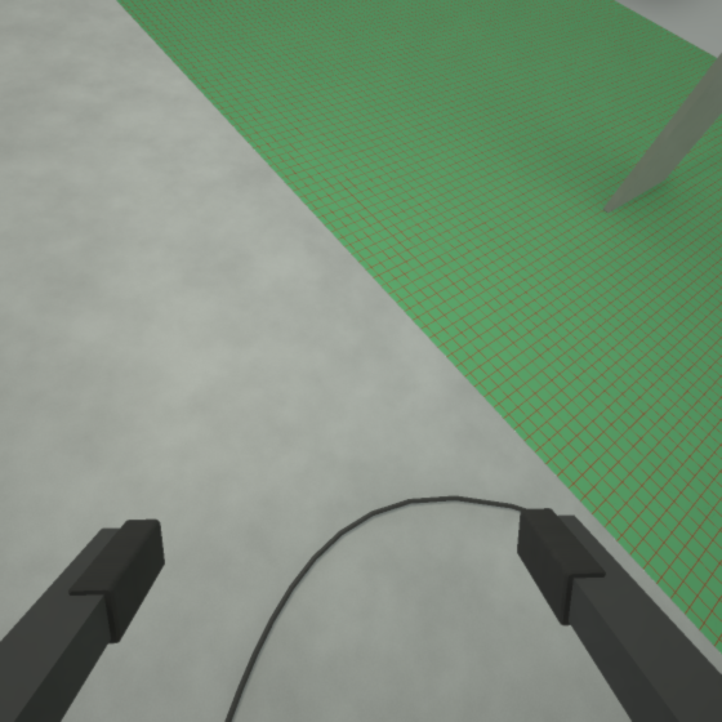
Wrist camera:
3D dist the point at (226, 56) to the point at (624, 448): 2.6 m
shallower of the point at (624, 448) and the point at (339, 115): the point at (624, 448)
farther-by the point at (633, 232) vs the point at (344, 562): 1.8 m
sensor-to-point at (226, 56) distance: 2.3 m
camera range to the point at (368, 130): 2.1 m
